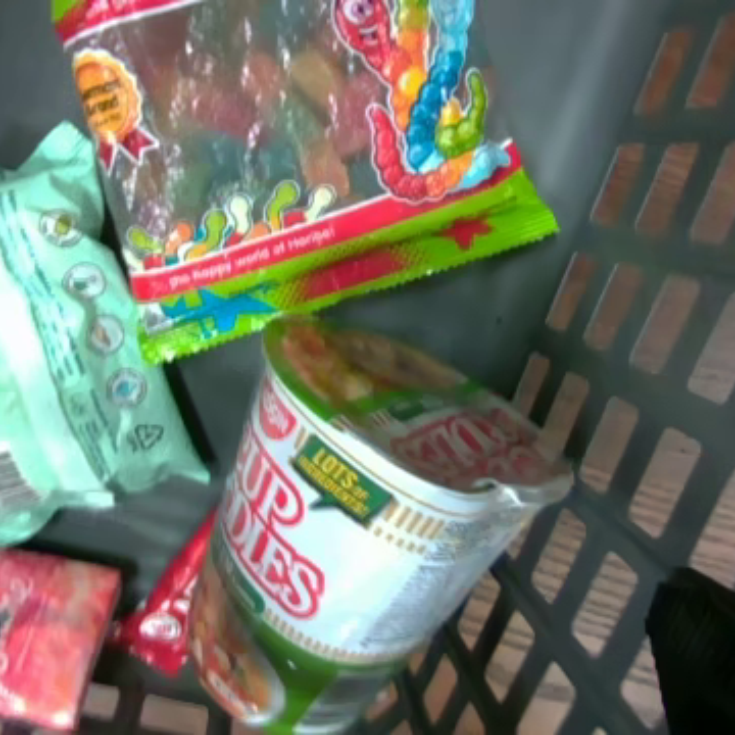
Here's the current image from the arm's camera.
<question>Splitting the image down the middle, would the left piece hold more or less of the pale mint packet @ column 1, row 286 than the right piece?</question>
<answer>more</answer>
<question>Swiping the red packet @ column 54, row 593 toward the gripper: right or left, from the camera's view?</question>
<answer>right</answer>
